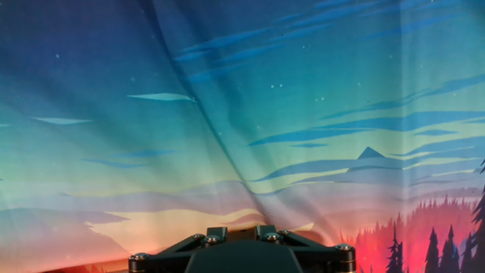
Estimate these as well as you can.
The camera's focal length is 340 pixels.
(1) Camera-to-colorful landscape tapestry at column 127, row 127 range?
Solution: Around 32.8 centimetres
